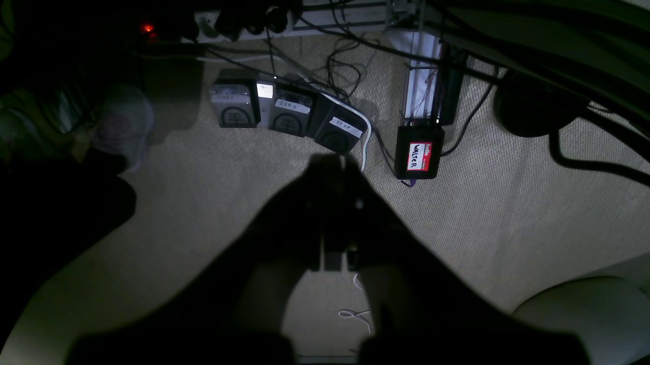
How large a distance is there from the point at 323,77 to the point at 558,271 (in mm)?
891

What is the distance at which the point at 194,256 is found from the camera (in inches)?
34.20

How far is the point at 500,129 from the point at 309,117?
1.382ft

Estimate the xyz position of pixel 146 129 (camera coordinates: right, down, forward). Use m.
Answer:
(-0.428, -0.130, 0.638)

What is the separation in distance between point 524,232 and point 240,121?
0.793 metres

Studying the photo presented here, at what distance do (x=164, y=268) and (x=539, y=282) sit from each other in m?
1.204

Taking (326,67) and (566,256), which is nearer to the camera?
(326,67)

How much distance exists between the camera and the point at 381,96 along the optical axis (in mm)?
598

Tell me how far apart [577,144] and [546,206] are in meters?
0.167

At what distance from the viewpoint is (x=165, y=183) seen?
28.63 inches

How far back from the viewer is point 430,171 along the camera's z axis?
63.9 cm

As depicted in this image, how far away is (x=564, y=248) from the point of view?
0.772 m

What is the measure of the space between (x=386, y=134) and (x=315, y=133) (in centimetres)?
16.6

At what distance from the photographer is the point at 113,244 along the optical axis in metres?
0.857

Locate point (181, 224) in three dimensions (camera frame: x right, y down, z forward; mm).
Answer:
(-435, 114, 803)

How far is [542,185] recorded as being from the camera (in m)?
0.668

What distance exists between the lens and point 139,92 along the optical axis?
1.965 feet

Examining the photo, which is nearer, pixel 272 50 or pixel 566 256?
pixel 272 50

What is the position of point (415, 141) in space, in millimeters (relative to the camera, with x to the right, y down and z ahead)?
(186, -97, 606)

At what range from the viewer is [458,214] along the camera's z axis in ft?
2.413
